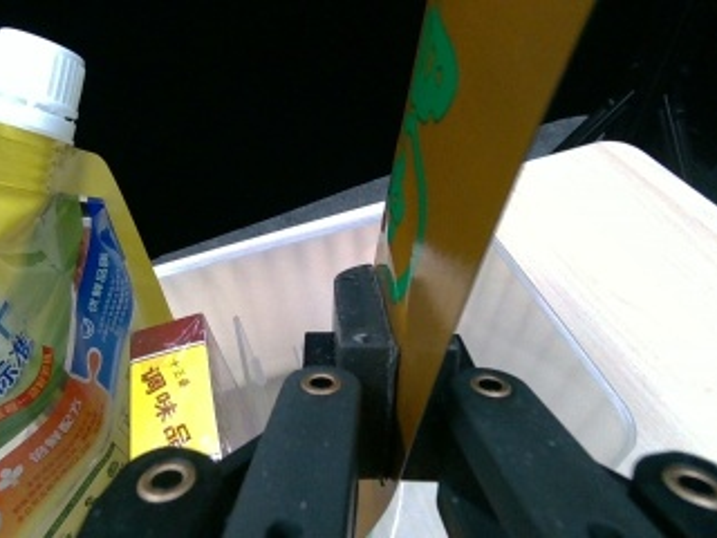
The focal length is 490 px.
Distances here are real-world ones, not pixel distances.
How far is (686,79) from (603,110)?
0.552 feet

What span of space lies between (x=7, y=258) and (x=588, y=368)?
0.18 metres

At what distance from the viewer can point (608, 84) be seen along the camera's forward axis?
1.18 meters

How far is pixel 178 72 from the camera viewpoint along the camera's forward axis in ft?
2.39

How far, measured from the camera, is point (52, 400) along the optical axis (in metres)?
0.13

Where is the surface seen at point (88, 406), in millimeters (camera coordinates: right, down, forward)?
(-86, 44, 150)

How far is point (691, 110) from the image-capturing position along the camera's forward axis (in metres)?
1.10

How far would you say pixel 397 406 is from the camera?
78 mm

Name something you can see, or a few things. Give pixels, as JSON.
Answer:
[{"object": "clear plastic bin", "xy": [572, 370]}]

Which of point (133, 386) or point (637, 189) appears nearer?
point (133, 386)

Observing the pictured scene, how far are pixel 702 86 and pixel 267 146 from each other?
3.025 ft

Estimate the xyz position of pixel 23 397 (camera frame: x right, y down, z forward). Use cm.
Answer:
(-8.9, 3.4, 12.4)

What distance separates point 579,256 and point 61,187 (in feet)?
1.00

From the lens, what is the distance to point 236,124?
0.83m

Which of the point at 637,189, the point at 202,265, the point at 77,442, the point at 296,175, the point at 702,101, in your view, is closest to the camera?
the point at 77,442

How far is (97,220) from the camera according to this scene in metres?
0.15

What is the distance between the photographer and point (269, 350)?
0.854ft

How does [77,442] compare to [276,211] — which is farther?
[276,211]
